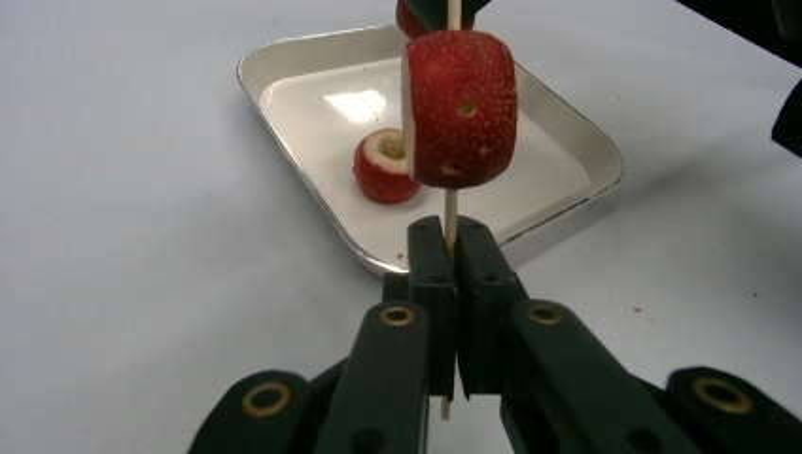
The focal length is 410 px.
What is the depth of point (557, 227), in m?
0.19
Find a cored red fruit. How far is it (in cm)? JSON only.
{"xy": [388, 186], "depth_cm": 16.2}
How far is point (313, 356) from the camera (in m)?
0.13
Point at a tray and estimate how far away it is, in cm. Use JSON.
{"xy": [322, 80], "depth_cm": 22.0}
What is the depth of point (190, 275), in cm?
14.0
